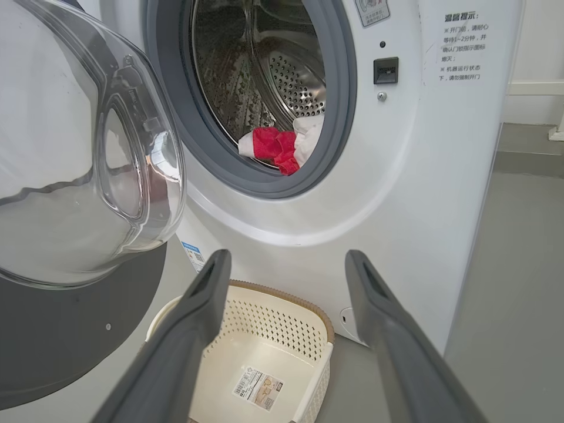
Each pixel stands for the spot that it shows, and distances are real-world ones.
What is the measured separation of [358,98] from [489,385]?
1.502 ft

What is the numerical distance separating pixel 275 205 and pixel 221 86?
0.257 m

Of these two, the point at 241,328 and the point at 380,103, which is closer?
the point at 380,103

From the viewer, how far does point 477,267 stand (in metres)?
0.596

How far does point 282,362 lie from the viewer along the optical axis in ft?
1.682

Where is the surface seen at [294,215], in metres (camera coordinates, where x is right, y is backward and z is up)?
(0.017, -0.424, -0.005)

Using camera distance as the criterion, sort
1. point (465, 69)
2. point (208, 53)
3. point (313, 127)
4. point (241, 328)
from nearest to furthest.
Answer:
point (465, 69)
point (313, 127)
point (208, 53)
point (241, 328)

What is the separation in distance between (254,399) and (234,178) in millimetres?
363

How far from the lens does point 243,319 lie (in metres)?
0.561

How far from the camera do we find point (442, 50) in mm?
207

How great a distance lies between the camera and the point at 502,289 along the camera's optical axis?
548 millimetres

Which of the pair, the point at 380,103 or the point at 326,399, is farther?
the point at 326,399

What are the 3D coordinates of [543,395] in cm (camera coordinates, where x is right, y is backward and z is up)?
(36.9, -39.5, -26.0)

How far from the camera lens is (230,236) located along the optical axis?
1.732 feet

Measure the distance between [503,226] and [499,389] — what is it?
0.400 meters

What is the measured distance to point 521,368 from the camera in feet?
1.413

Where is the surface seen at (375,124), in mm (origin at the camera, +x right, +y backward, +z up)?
(91, -283, 85)

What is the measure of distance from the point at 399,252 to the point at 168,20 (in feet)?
1.395

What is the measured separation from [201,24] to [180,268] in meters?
0.598

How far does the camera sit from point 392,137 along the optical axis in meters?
0.276

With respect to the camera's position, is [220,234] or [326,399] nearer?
[326,399]

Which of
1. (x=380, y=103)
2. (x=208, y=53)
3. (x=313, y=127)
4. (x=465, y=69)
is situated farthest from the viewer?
(x=208, y=53)

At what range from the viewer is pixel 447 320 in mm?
351
